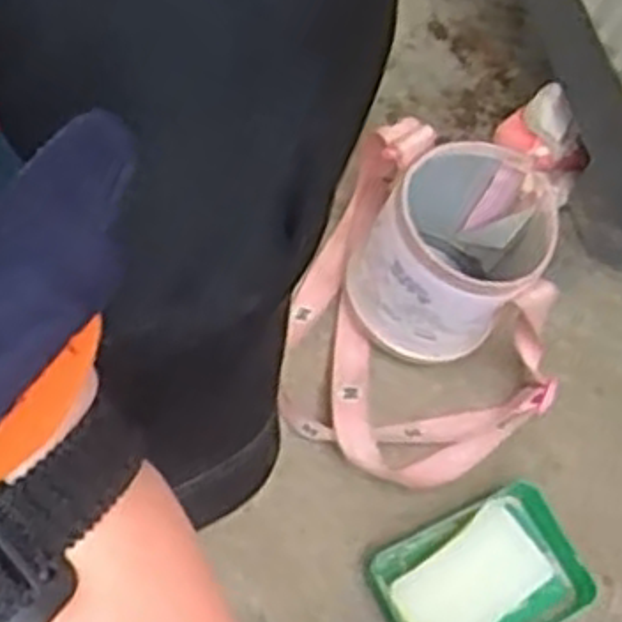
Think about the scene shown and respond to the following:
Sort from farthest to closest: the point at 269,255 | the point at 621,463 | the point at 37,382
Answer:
1. the point at 621,463
2. the point at 269,255
3. the point at 37,382

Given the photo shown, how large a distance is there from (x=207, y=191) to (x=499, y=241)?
428 millimetres

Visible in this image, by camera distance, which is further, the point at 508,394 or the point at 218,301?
the point at 508,394

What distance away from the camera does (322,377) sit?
27.94 inches

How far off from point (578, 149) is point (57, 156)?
0.589 meters

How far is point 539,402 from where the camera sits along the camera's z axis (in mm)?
696

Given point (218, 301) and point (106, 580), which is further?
point (218, 301)

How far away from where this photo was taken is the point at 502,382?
28.49 inches

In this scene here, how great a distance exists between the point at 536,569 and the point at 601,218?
0.239 meters

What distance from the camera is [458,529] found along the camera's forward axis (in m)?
0.652

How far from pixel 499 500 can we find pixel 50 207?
0.482 m

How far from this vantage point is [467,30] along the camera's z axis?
0.830m

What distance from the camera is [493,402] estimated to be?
0.717 m

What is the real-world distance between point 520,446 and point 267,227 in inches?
17.20

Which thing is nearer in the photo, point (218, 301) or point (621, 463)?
point (218, 301)

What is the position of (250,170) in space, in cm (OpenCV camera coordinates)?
(-1.6, -3.7, 29.2)

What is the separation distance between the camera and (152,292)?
308mm

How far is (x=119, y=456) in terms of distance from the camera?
266mm

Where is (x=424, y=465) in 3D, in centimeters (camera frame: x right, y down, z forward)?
(6.7, 9.2, 68.5)

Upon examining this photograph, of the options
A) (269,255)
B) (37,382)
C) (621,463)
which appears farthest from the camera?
(621,463)

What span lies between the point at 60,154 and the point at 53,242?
0.018 meters

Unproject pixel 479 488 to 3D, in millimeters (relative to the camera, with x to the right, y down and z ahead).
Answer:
(99, 105, 687)

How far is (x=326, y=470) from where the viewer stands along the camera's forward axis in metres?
0.676
